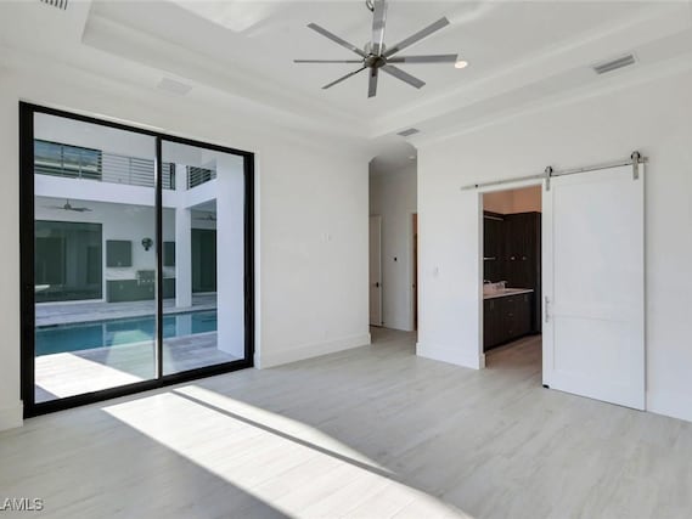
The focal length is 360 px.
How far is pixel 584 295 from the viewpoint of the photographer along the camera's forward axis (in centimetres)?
386

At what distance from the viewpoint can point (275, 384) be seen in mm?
4247

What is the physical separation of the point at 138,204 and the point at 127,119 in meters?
0.96

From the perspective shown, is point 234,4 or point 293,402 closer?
point 234,4

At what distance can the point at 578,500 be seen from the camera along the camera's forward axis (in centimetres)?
219

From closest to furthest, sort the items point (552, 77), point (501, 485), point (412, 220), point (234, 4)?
point (501, 485) → point (234, 4) → point (552, 77) → point (412, 220)

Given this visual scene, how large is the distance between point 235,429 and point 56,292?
239cm

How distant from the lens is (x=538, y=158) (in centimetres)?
424

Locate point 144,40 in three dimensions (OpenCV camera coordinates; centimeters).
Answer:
(-178, -193, 321)

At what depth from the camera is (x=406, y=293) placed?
292 inches

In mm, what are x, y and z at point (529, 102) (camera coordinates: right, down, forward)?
(2083, -1782, 4115)

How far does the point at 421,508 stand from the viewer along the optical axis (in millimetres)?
2123

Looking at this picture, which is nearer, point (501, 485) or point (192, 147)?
point (501, 485)

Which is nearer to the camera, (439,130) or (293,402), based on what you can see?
(293,402)

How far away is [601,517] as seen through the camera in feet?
6.69

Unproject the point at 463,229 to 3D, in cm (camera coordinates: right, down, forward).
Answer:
(161, -42, 496)

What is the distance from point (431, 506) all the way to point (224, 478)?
1.35 meters

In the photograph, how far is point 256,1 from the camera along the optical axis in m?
2.74

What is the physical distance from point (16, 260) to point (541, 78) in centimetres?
519

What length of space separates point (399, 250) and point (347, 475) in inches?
217

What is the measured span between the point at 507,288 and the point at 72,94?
713 centimetres

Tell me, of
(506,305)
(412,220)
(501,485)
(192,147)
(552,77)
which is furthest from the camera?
(412,220)

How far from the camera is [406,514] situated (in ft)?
6.81
